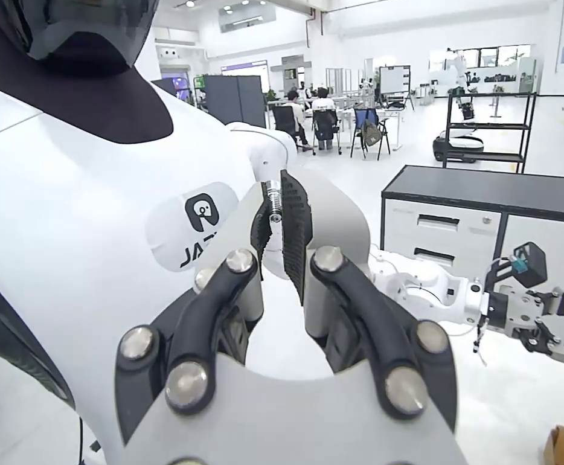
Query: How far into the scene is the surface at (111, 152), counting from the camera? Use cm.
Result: 23 centimetres
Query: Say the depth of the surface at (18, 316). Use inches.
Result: 8 inches
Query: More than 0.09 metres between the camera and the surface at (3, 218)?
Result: yes
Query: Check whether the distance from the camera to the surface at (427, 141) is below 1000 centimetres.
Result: yes
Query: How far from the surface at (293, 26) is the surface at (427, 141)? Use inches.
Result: 162 inches
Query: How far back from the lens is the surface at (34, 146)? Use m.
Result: 0.21 metres
